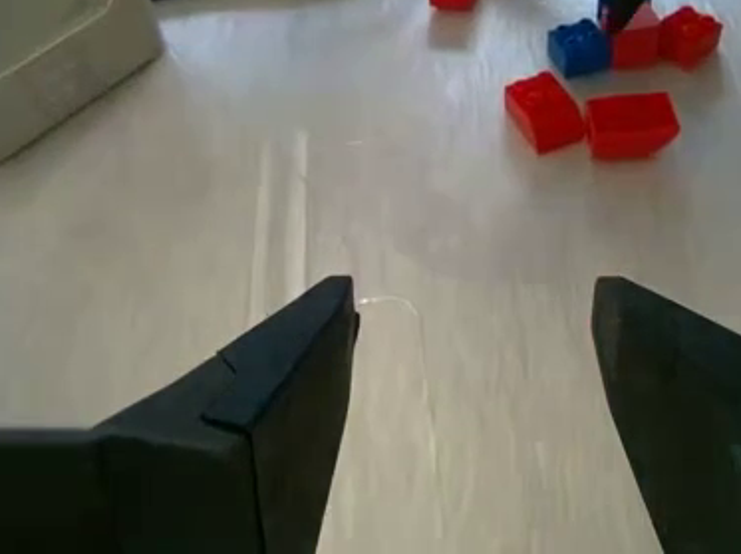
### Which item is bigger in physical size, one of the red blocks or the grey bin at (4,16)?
The grey bin

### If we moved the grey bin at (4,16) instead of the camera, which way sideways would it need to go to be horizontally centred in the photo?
Right

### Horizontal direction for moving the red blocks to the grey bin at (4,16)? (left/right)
Left

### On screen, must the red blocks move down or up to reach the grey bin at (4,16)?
Up

